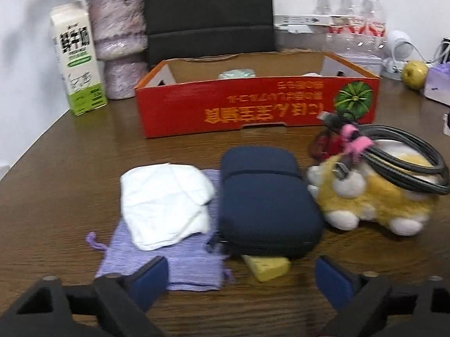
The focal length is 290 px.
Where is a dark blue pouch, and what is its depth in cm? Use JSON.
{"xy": [268, 214], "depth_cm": 18.6}
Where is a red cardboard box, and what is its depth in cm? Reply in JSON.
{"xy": [181, 96], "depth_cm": 34.2}
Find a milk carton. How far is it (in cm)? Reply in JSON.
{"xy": [73, 41], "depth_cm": 43.6}
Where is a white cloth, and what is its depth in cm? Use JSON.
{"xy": [164, 200], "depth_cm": 23.2}
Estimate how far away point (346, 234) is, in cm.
21.2
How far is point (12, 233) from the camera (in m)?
0.23
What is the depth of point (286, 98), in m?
0.35
